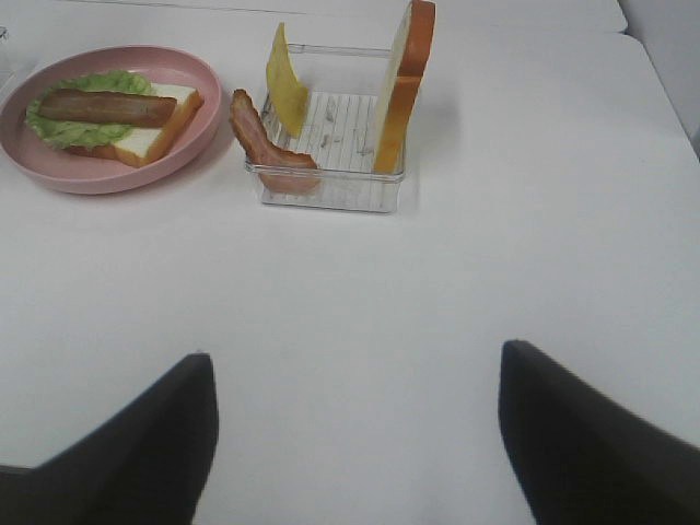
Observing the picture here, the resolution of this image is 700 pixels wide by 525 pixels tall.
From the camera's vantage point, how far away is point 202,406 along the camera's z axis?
108mm

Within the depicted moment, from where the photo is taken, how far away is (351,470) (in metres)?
0.335

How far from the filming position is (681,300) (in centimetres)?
41.5

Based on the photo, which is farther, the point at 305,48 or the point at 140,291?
the point at 305,48

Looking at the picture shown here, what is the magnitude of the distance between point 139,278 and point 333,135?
8.98 inches

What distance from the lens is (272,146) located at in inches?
18.16

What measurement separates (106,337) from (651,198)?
45.9cm

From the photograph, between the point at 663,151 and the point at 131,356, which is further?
the point at 663,151

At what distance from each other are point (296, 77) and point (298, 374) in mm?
337

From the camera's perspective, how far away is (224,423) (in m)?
0.353

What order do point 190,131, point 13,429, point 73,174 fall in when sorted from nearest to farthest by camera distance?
point 13,429 < point 73,174 < point 190,131

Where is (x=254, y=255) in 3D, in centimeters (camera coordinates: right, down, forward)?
(-7.8, 1.0, 44.2)

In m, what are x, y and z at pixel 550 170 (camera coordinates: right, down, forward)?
(0.184, -0.067, 0.506)

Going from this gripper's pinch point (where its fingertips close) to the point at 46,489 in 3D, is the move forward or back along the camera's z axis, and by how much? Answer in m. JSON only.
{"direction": "back", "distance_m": 0.051}

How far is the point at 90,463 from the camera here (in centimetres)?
7.6

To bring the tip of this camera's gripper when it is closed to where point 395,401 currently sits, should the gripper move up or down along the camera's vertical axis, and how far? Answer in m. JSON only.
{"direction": "down", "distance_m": 0.074}

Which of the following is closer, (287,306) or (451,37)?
(287,306)

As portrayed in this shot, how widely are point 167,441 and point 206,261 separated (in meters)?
0.358

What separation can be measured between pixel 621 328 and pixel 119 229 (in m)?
0.400

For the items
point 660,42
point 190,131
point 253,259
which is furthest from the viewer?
point 660,42

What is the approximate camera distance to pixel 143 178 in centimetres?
47.2

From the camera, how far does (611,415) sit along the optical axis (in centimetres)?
8.6

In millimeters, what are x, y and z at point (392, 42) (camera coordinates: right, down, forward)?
(49, -236, 647)

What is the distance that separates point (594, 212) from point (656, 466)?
1.436 feet

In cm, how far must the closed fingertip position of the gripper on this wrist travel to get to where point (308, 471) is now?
24.1

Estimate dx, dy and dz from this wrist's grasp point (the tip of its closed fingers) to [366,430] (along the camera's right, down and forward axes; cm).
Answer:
(1.0, 8.9, 23.0)

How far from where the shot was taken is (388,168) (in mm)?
481
